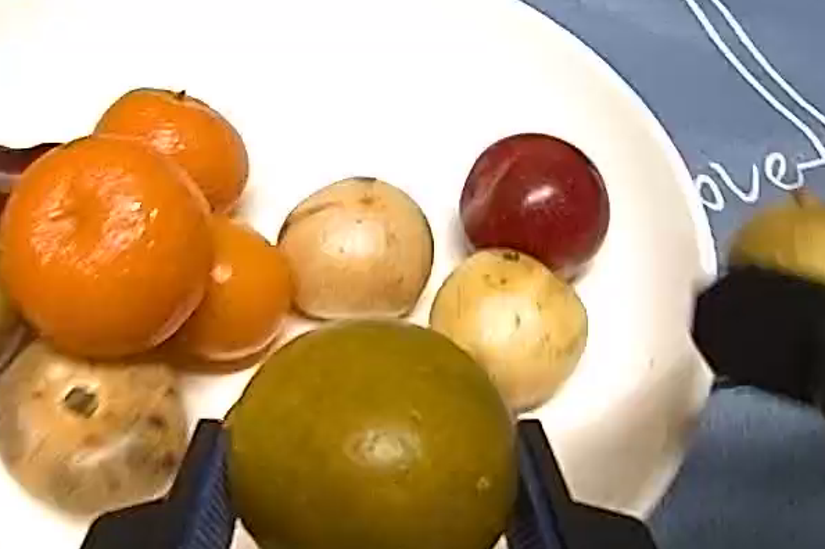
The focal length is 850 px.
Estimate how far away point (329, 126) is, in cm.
27.7
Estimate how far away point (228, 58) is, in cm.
28.9
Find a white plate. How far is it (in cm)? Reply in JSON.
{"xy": [311, 10], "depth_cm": 29.8}
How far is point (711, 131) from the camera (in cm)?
29.7
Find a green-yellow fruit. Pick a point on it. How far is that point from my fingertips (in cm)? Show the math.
Where the fingertips would meet: at (362, 444), depth ≈ 13.1 cm
Green-yellow fruit: at (373, 460), depth ≈ 9.7 cm
Ahead = object depth − fingertip depth = 9.7 − 13.1 = -3.4 cm
Right of the fingertips ≈ 0.1 cm
Down from the fingertips ≈ -0.7 cm
Straight-line distance = √(ahead² + right² + down²) = √((-3.4)² + 0.1² + (-0.7)²) = 3.5 cm
